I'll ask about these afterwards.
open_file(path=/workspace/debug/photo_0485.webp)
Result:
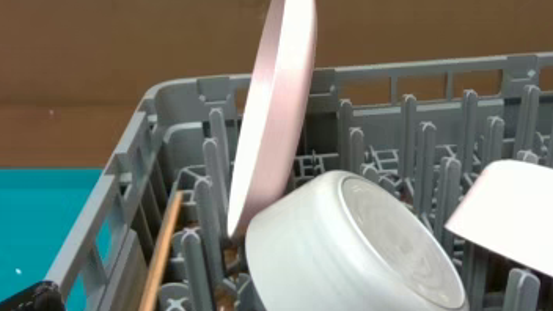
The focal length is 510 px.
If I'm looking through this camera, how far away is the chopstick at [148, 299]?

Judging by eye, the chopstick at [148, 299] is 32.9 cm from the camera.

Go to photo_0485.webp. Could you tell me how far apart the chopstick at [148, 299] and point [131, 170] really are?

Straight-line distance, the chopstick at [148, 299] to point [131, 170]: 8.3 cm.

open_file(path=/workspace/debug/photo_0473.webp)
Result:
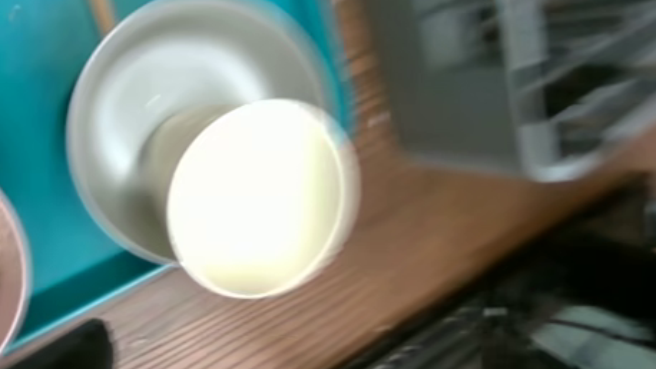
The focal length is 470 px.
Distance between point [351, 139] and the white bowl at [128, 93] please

Going straight from point [351, 139] to the white bowl at [128, 93] covers 13.7 cm.

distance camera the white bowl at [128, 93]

The white bowl at [128, 93] sits 21.4 cm from the camera.

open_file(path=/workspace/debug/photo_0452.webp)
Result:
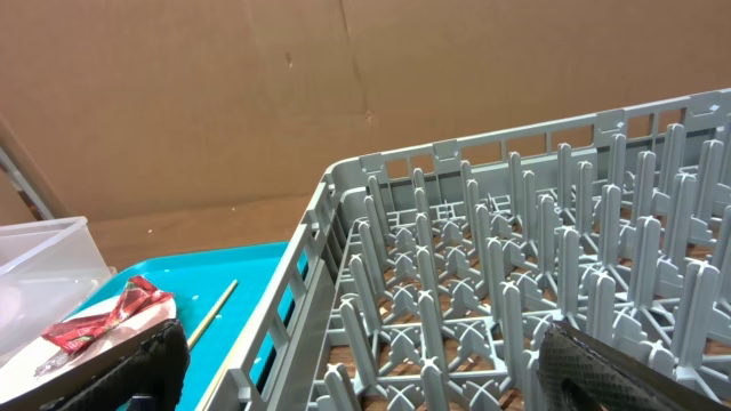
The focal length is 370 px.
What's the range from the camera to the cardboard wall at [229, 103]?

The distance between the lens and the cardboard wall at [229, 103] is 63.4 cm.

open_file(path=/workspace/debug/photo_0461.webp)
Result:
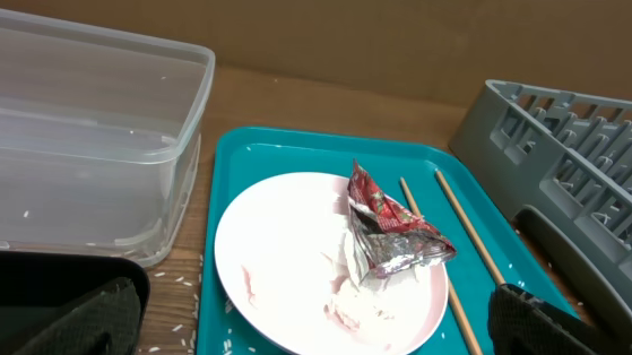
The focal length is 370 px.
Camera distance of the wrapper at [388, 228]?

The image puts the wrapper at [388, 228] at a depth of 26.3 cm.

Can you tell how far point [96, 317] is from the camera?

The depth of point [96, 317] is 7.8 cm.

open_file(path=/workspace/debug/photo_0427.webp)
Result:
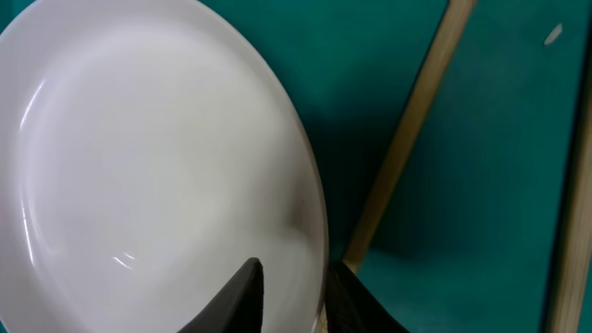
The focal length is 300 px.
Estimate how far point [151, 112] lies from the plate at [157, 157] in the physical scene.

The straight-line distance between the plate at [157, 157] and point [151, 112] is 2.0 cm.

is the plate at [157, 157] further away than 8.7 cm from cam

yes

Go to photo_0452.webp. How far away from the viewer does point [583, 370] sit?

The camera's distance to point [583, 370] comes out to 7.7 cm.

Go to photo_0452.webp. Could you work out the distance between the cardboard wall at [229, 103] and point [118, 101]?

Taking depth into account, the cardboard wall at [229, 103] and point [118, 101] are 22.8 cm apart.

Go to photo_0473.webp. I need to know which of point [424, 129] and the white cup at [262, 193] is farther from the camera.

Ranking point [424, 129] and the white cup at [262, 193] by depth, the farther comes out as point [424, 129].

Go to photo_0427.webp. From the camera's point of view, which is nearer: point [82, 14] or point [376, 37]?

Of point [376, 37] and point [82, 14], the one nearer the lens is point [376, 37].

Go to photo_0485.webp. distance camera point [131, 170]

The distance between the lens and point [131, 170] is 34.6 cm.

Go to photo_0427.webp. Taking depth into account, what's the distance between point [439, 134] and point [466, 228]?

The actual distance between point [439, 134] and point [466, 228] is close to 3.3 cm.

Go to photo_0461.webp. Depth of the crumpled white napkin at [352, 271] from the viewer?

The image puts the crumpled white napkin at [352, 271] at a depth of 26.4 cm.

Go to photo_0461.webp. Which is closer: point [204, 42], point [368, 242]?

Out of point [204, 42] and point [368, 242], closest to the camera is point [368, 242].

